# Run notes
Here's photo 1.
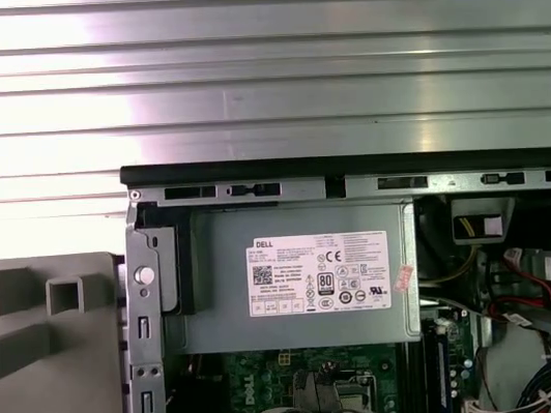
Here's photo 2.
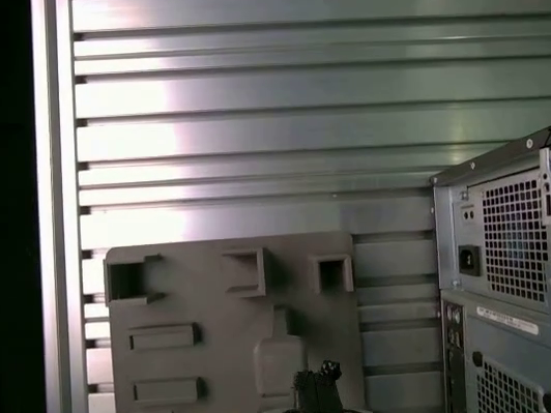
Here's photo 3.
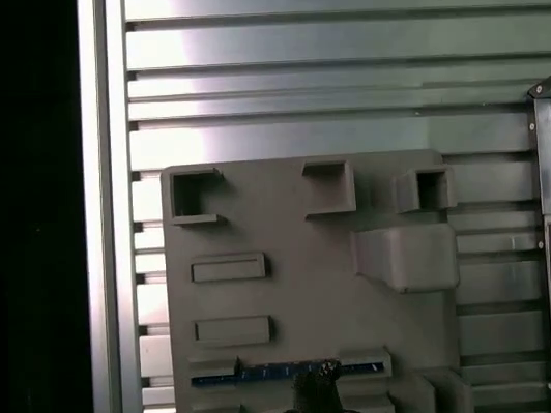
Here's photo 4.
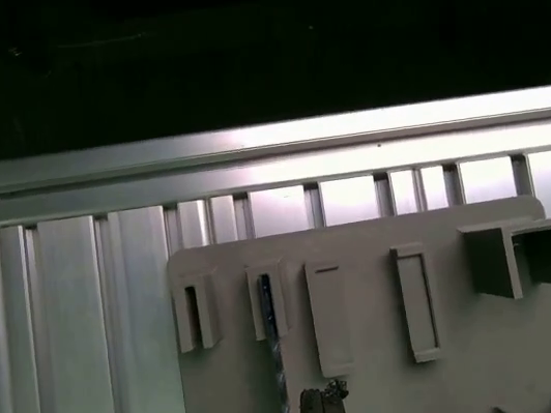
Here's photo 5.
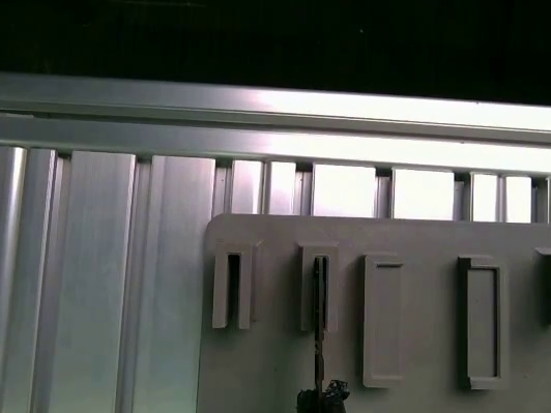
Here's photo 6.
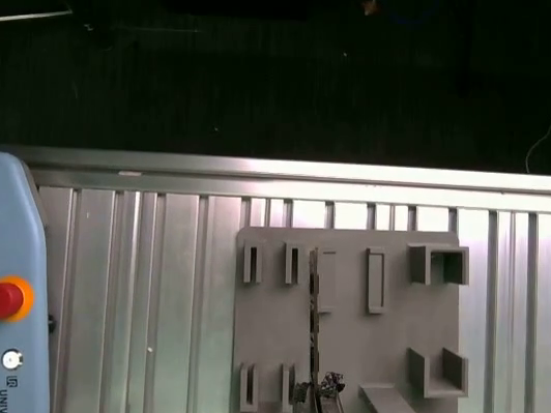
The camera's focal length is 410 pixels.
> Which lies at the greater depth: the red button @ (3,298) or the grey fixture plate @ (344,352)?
grey fixture plate
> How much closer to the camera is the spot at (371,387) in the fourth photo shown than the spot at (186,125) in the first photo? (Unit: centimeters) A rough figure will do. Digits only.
18
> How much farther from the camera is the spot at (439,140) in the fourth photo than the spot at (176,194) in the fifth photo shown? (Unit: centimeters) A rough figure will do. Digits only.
3
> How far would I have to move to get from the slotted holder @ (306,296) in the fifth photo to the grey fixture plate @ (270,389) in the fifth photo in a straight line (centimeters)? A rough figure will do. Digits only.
5
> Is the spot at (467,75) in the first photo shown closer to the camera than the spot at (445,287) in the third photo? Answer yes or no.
no
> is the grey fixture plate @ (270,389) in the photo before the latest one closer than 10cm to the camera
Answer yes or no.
no
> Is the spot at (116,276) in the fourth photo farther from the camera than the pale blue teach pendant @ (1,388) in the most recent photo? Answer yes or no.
no
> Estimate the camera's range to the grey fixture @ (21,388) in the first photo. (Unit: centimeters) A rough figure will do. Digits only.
36
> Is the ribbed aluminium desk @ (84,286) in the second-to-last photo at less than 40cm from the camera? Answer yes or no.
yes
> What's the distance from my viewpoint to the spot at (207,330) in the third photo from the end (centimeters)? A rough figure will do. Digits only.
19
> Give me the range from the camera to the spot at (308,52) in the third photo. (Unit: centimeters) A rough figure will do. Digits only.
33
